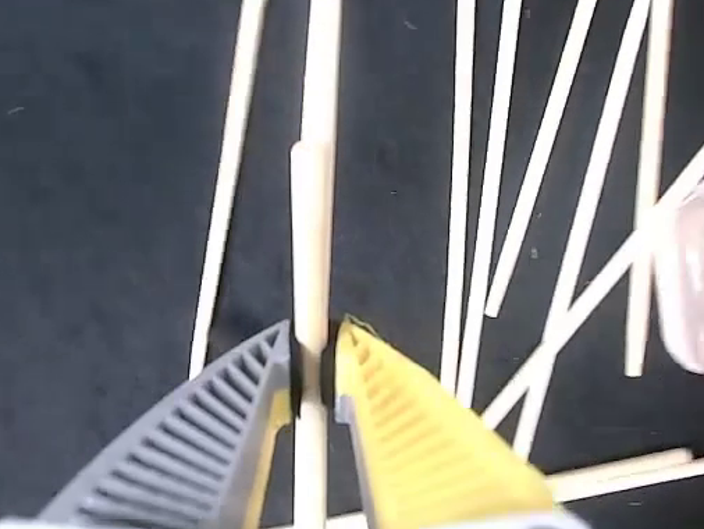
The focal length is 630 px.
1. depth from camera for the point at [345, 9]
22.3 cm
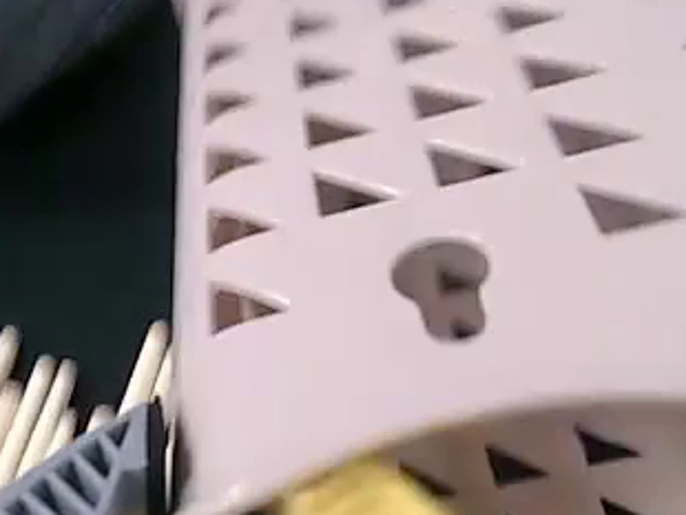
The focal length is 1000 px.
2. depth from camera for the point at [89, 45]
29.4 cm
